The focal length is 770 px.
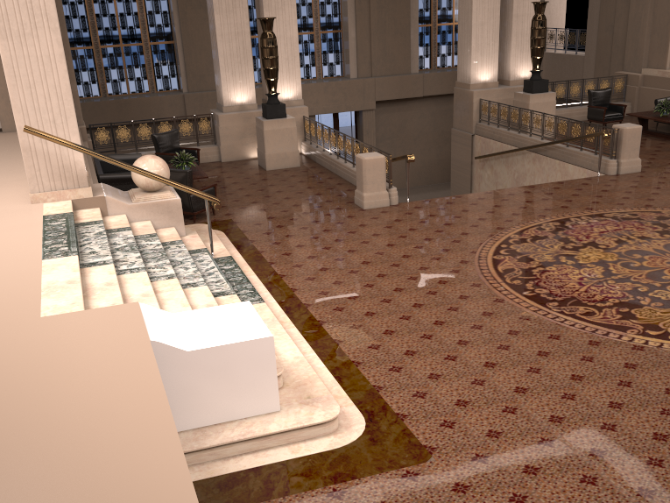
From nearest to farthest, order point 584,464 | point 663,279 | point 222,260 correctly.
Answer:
point 584,464, point 663,279, point 222,260

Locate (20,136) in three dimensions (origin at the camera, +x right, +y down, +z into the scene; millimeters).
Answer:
(-3773, -1364, 9526)

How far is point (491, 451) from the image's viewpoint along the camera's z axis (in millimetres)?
5689

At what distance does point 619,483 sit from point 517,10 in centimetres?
1493

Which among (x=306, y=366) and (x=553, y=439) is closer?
(x=553, y=439)

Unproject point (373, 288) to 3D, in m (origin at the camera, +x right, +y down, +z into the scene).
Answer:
(0.45, 0.44, 9.09)

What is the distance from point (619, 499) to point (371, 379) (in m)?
2.50

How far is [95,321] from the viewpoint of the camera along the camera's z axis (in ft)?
19.7

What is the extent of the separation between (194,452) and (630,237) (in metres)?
7.20

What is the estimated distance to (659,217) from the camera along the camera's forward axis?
37.1ft

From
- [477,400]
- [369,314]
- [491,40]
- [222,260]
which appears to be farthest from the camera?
[491,40]

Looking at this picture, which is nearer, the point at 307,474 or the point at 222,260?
the point at 307,474

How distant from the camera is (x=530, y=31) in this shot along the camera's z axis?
18455 millimetres

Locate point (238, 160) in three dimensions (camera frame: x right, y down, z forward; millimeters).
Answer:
(-2042, -1897, 16722)

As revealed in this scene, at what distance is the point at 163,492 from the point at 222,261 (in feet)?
20.3

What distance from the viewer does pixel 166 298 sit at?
7495 mm

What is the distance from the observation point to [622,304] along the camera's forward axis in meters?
8.30

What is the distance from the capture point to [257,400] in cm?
605

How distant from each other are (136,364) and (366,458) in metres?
1.84

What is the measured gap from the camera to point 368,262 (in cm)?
1001

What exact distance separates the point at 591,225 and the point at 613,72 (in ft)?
37.3

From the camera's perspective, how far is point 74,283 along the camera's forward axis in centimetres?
687

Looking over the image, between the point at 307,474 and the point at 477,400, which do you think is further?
the point at 477,400
